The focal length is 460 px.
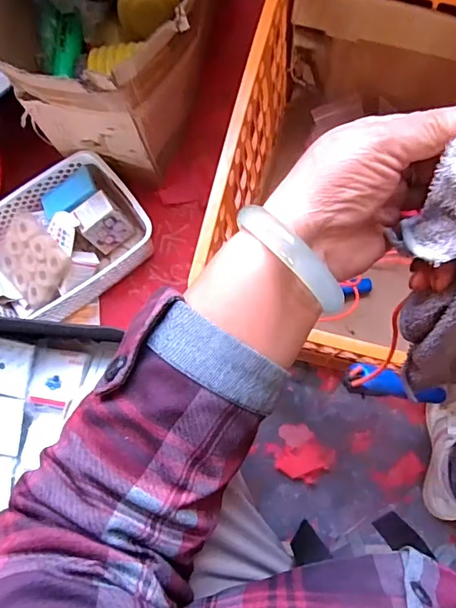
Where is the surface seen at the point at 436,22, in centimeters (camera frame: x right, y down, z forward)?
(27.4, -36.1, 63.4)

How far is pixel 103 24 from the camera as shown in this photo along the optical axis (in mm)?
754

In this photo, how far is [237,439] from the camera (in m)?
0.254

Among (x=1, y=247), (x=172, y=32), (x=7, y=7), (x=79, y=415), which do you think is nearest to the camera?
(x=79, y=415)

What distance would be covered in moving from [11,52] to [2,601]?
2.369 feet

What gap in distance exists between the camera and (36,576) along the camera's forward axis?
204 mm

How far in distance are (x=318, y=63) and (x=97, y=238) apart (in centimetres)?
44.9

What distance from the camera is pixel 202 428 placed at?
23.7 centimetres

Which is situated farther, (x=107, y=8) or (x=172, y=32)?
(x=107, y=8)

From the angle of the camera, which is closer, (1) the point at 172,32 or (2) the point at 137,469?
(2) the point at 137,469

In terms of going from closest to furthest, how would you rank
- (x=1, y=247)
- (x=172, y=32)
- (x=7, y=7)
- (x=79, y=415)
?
(x=79, y=415) < (x=172, y=32) < (x=7, y=7) < (x=1, y=247)

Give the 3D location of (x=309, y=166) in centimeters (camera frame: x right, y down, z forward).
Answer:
(4.2, -6.7, 23.8)

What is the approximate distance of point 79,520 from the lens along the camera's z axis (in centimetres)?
22.8

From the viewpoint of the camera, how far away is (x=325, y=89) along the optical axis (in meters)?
0.810

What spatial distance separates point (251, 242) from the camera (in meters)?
0.240

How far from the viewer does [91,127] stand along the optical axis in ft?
2.415

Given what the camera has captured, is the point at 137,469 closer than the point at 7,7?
Yes

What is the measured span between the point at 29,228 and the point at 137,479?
25.68 inches

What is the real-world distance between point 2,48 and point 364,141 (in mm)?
635

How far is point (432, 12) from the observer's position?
62.8 centimetres

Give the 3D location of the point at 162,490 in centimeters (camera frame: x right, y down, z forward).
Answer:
(-3.5, 10.0, 23.7)

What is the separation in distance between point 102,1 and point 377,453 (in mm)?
806

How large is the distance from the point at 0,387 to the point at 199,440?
62.2 cm
